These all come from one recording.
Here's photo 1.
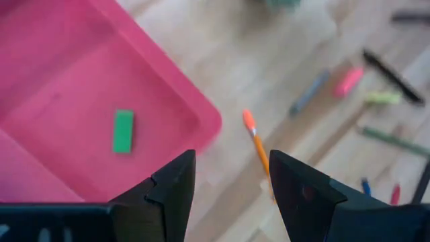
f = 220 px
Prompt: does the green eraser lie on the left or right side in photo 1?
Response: Left.

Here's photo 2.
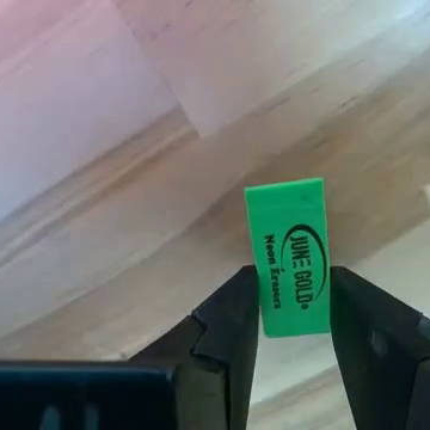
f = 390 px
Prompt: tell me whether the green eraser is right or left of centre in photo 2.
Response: Right.

